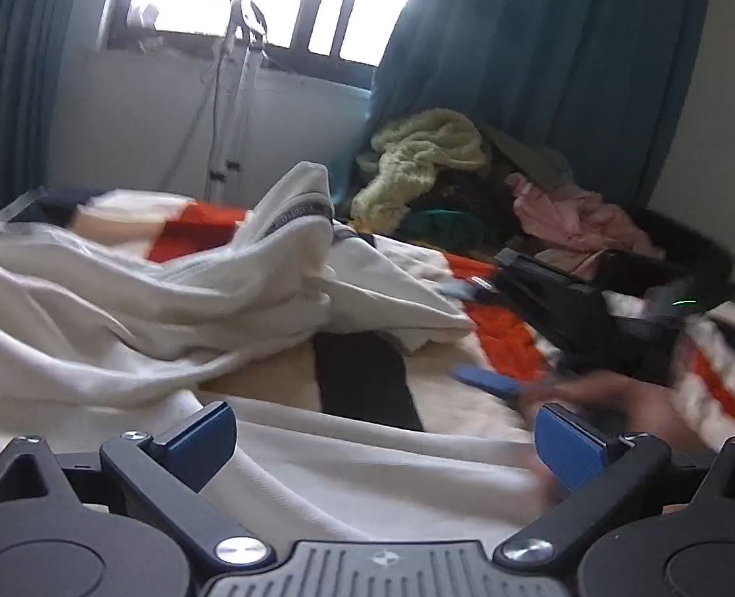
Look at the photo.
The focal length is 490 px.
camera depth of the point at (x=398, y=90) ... 1.6 metres
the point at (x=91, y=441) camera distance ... 0.3 metres
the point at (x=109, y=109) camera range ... 1.5 metres
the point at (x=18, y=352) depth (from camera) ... 0.3 metres
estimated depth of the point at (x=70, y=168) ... 1.6 metres
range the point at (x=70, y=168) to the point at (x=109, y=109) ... 0.3 metres
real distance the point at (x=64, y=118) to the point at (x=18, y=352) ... 1.7 metres
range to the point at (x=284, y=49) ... 1.7 metres
